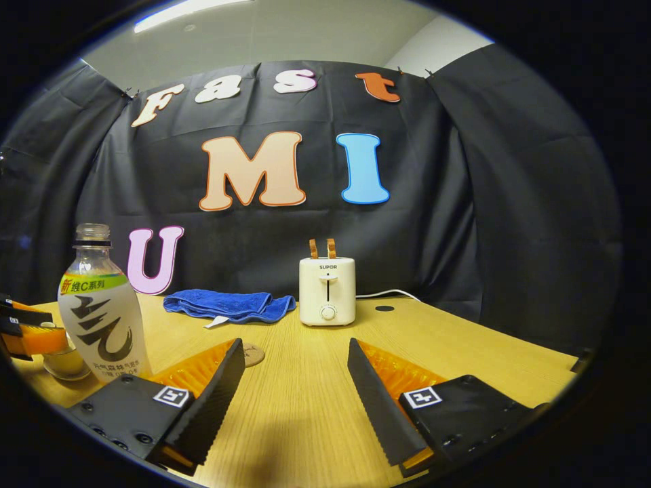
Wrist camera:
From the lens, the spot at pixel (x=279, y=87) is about 73.9 centimeters away.
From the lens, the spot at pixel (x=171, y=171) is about 68.7 centimeters away.
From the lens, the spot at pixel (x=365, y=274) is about 78.8 centimeters away.
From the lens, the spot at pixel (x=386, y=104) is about 84.2 centimeters away.
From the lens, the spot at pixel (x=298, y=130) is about 74.2 centimeters away.
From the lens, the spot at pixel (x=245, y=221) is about 71.6 centimeters away.
